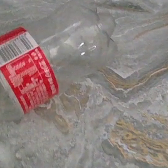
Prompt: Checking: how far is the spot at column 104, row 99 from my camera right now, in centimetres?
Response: 23.6 cm

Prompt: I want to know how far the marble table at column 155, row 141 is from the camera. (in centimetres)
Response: 23.4 cm

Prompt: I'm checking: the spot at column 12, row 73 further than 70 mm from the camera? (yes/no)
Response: yes

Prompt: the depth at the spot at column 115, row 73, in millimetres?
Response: 246 mm

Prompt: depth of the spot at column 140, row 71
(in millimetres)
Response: 253 mm

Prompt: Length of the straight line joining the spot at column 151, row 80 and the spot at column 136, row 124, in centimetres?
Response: 4.9 cm

